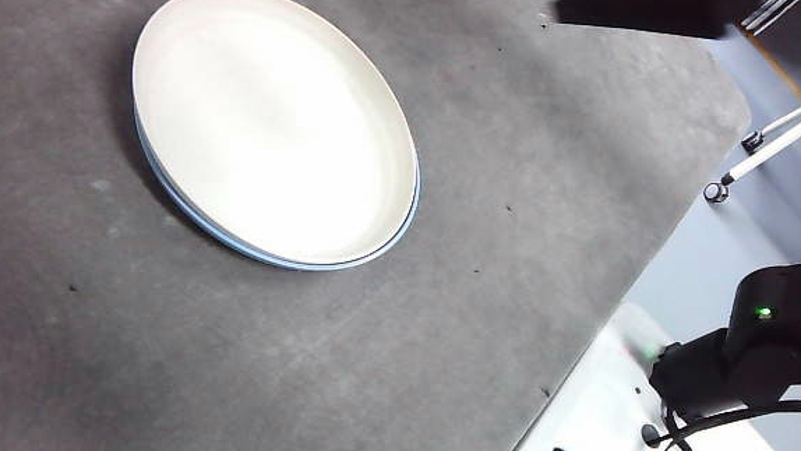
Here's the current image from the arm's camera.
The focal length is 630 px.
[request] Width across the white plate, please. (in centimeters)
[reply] 21.2cm
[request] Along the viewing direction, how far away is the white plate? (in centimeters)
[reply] 45.3cm
